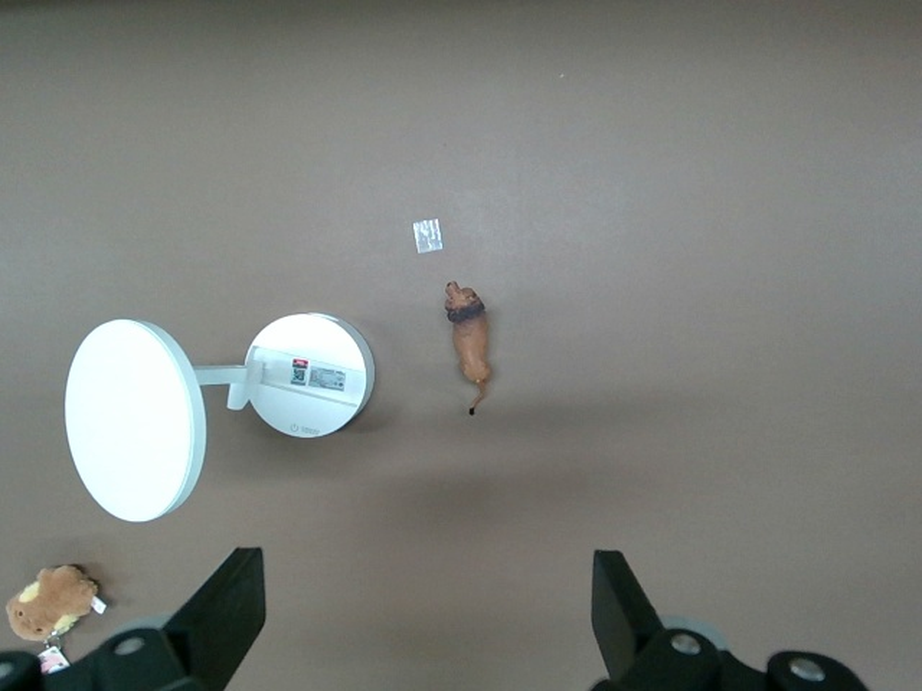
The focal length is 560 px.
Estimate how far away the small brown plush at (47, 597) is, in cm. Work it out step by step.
Real span ≈ 6.0 cm
Edge pixels: (34, 581), (71, 627)
Apparent span = √((71 - 34)² + (627 - 581)²) = 59 px
Depth = focal length × real span / apparent span = 560 × 6.0 / 59 = 56.9 cm
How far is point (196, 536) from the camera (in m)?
0.583
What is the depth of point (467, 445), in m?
0.559
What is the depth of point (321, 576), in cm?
58.0
